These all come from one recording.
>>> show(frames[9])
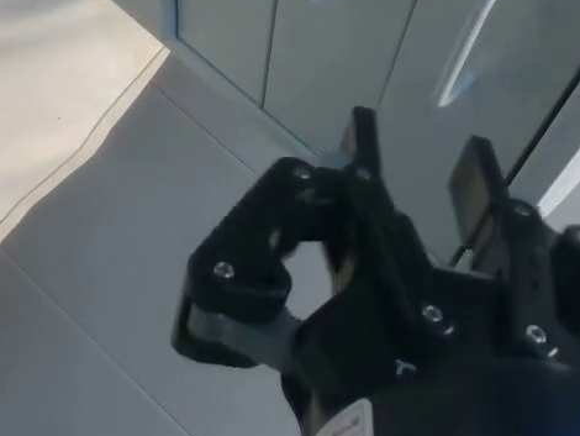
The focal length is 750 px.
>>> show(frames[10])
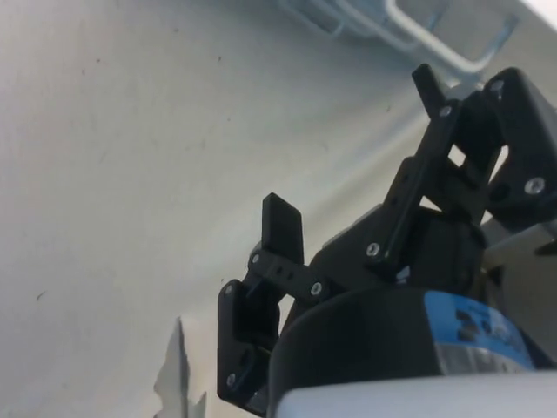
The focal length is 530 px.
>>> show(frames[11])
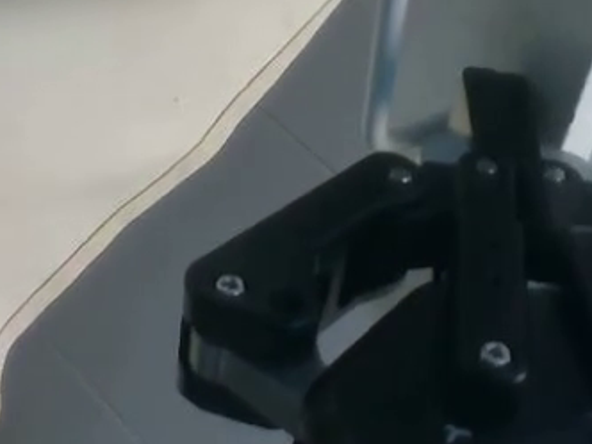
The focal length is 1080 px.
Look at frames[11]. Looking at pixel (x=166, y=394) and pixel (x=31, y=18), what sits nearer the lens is pixel (x=31, y=18).
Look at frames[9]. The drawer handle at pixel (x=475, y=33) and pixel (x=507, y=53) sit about 2.8 centimeters from each other.
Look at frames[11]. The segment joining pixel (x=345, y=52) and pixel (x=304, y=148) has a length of 13.3 centimeters.
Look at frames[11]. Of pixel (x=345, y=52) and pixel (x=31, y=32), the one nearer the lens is pixel (x=31, y=32).
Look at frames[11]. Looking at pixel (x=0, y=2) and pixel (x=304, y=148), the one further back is pixel (x=304, y=148).
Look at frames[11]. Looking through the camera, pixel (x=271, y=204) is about 133.1 centimeters away.
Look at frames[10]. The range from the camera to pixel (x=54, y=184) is 54.3 centimeters.
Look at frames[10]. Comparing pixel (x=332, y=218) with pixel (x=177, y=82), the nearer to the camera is pixel (x=177, y=82).
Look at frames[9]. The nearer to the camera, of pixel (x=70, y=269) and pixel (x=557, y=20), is pixel (x=557, y=20).
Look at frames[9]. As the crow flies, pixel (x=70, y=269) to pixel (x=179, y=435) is 34.2 centimeters.
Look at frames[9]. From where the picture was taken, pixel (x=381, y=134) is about 39.5 centimeters away.
